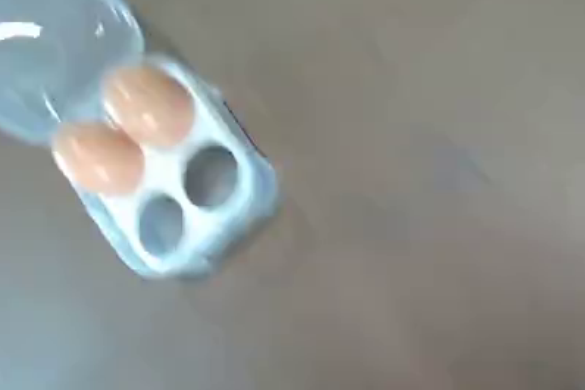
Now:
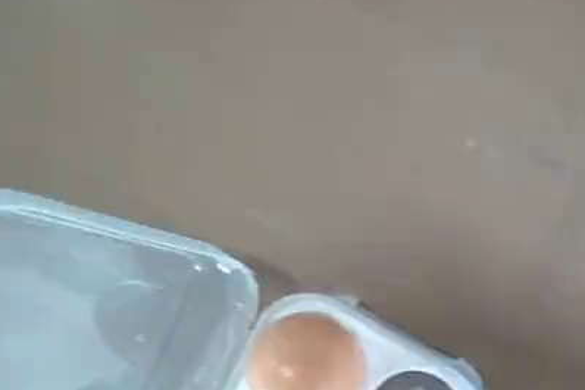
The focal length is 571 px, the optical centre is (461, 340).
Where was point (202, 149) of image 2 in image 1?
out of view
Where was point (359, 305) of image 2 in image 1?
[222, 98]
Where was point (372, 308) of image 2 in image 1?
[230, 104]
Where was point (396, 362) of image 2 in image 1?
[213, 135]
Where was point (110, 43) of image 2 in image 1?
out of view
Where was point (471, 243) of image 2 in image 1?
[306, 85]
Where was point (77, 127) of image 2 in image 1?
out of view
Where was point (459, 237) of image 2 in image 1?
[300, 78]
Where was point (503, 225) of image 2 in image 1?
[330, 82]
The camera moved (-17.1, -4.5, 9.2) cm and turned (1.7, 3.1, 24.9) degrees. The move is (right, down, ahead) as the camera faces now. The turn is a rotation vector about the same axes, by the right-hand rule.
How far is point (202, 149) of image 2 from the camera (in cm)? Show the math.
Match in image 1: out of view, so can't triangulate
Estimated depth ≈ 25.5 cm
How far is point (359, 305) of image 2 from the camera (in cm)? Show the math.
Match in image 1: (222, 98)
Lens distortion: small
With the camera's turn undone = (222, 98) rotated by (-1.7, -3.1, -24.9) degrees = (110, 242)
Disparity in x = 110 − 359 = -249 px
Pixels from centre = 110 − 461 = -351 px
Depth = (focal length × move right − pixels from centre × move ahead) ÷ disparity = (571 × (-17.1) − (-351) × 9.2) ÷ (-249) = (-9764.1 − (-3229.2)) ÷ (-249) = -6534.9 ÷ (-249) = 26.2 cm
